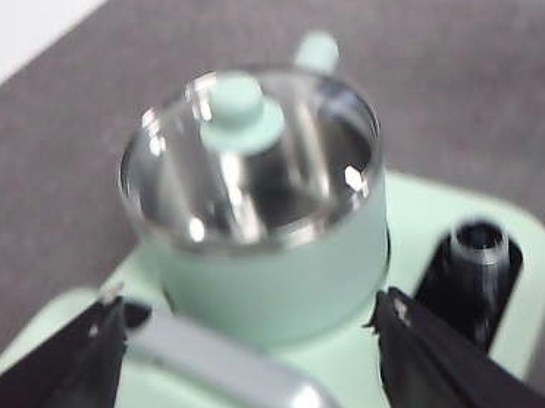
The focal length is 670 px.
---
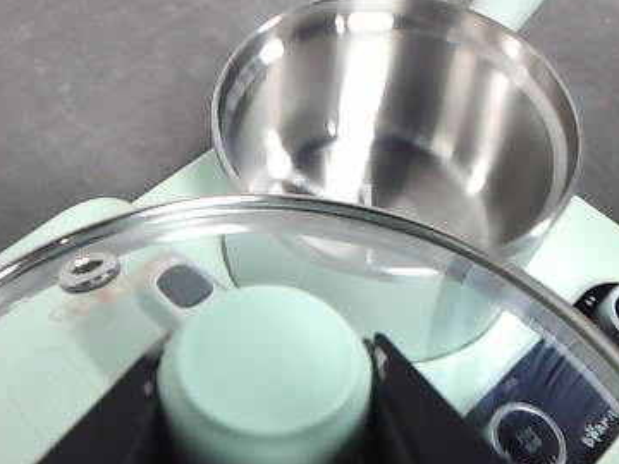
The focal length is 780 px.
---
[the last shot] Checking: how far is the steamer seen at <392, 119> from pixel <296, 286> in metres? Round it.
approximately 0.23 m

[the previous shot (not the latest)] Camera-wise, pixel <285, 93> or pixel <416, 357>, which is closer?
pixel <416, 357>

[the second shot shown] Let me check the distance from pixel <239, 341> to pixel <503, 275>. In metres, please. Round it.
approximately 0.08 m

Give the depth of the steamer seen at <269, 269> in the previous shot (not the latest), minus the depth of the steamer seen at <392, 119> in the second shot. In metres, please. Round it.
-0.06 m

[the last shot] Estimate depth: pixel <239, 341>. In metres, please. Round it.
approximately 0.11 m

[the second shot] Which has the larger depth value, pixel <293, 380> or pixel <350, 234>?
pixel <350, 234>

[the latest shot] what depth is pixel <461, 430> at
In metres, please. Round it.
approximately 0.09 m

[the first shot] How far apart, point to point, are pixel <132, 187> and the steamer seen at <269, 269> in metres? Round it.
approximately 0.10 m

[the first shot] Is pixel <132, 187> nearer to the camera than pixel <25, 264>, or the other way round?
pixel <132, 187>

